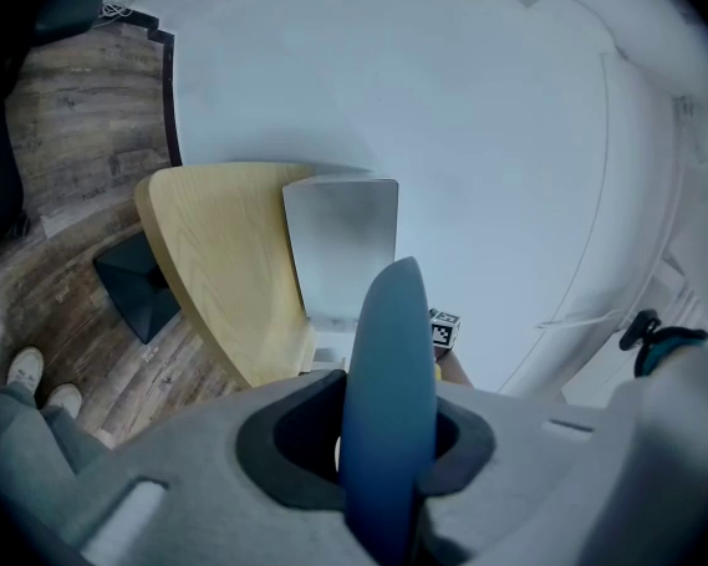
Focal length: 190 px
(1) Tell me which of the surface at (x=341, y=207) and the surface at (x=500, y=166) sits nearer to the lens.
Solution: surface at (x=341, y=207)
(2) Give an estimate of the distance between the surface at (x=500, y=166) and the surface at (x=335, y=285). (Unit: inches)
Solution: 30.3
(3) Between the surface at (x=283, y=207) and the surface at (x=309, y=116), what's closest to the camera?
Solution: surface at (x=283, y=207)
(4) I'm trying to figure out if the surface at (x=335, y=285) or the surface at (x=334, y=383) is closer to the camera. Which?
Solution: surface at (x=334, y=383)
(5) What depth would a depth sensor at the camera report for the surface at (x=417, y=389) (inches)?
Solution: 2.9
